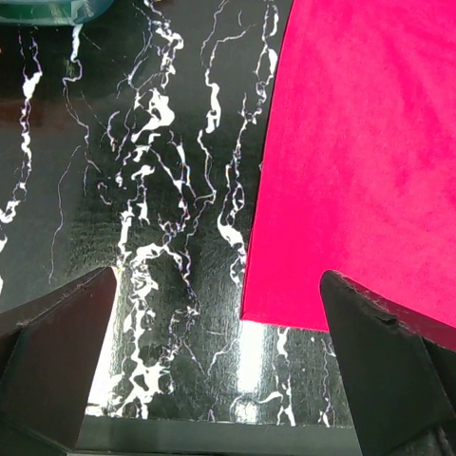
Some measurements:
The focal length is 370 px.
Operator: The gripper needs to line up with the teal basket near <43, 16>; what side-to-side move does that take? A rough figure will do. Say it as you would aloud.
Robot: One hundred fifty-seven millimetres left.
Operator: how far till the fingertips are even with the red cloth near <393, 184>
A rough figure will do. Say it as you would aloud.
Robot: Two hundred five millimetres.
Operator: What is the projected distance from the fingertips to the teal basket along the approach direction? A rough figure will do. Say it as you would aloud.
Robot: Two hundred sixty-eight millimetres.
